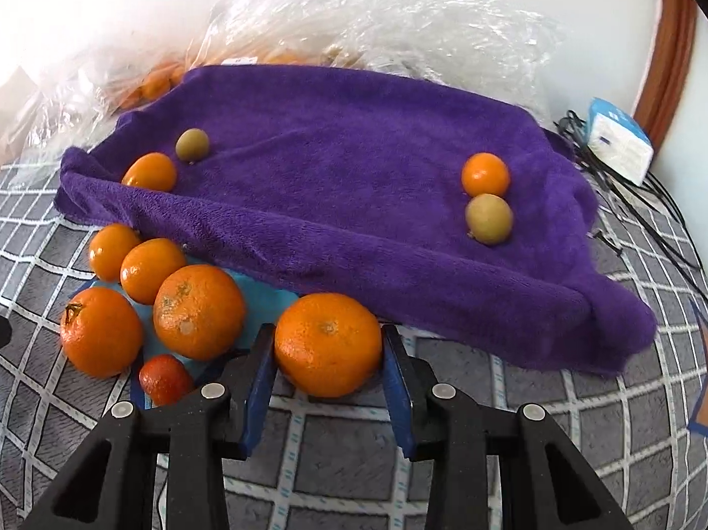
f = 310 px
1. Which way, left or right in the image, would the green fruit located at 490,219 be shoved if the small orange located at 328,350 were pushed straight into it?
right
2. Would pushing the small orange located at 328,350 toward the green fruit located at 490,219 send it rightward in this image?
yes
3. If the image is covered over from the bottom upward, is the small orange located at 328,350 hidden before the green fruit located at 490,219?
yes
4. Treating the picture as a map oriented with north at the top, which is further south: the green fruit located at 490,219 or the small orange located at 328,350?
the small orange
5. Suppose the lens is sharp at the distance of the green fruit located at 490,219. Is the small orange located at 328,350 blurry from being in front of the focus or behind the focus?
in front of the focus
